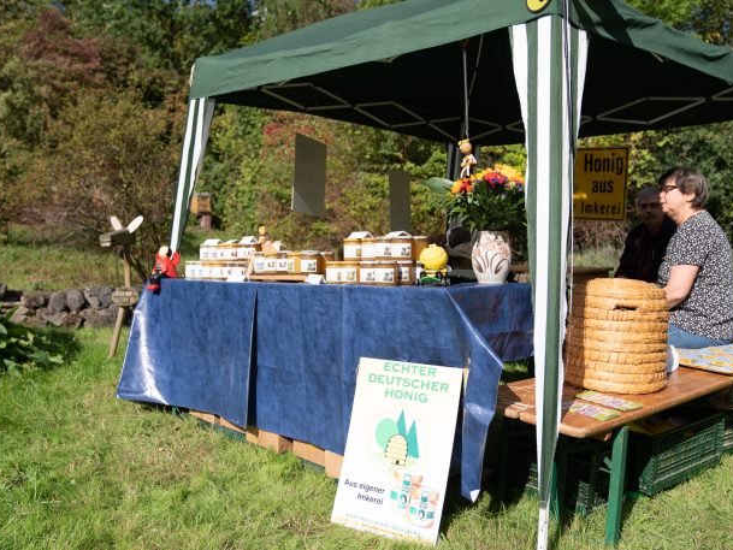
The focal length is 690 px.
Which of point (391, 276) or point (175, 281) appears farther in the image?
point (175, 281)

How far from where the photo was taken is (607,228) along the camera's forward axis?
9.32m

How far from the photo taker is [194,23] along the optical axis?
18.9 m

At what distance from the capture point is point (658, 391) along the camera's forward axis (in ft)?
9.41

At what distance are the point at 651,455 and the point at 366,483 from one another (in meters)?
1.26

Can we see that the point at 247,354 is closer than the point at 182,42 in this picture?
Yes

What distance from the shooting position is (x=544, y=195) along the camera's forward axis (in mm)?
2533

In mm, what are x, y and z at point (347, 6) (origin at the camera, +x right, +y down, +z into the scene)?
(-458, -6358, 16325)

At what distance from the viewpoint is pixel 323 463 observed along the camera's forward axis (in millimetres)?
3245

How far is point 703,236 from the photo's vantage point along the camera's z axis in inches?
139

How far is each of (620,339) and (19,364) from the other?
432 cm

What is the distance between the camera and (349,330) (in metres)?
2.99

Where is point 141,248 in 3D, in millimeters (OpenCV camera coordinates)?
(-2733, -321, 8346)

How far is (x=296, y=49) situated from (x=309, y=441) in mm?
1960

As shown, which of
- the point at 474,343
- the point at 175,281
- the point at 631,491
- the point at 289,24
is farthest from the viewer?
the point at 289,24

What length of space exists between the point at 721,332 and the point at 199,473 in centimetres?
277

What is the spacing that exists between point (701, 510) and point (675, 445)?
0.94 ft

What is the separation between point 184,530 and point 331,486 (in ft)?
2.27

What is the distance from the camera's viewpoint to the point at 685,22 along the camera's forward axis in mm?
10570

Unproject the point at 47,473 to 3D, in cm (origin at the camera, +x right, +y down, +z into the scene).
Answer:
(-149, 93, 322)

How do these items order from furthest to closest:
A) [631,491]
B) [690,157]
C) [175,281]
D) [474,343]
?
[690,157]
[175,281]
[631,491]
[474,343]

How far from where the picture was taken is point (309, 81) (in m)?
4.82

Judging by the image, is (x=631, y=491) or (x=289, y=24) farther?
(x=289, y=24)
